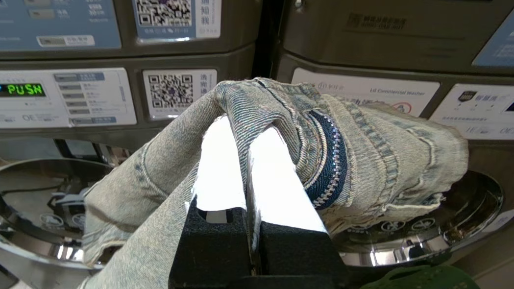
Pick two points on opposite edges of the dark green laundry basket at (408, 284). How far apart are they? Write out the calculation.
True span ~ 33.5 cm
Edges: (363, 285), (476, 283)
Apparent span = sqrt((476 - 363)**2 + (285 - 283)**2) = 113 px
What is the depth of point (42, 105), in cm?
44.5
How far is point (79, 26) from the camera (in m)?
0.36
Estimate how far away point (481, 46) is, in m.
0.37
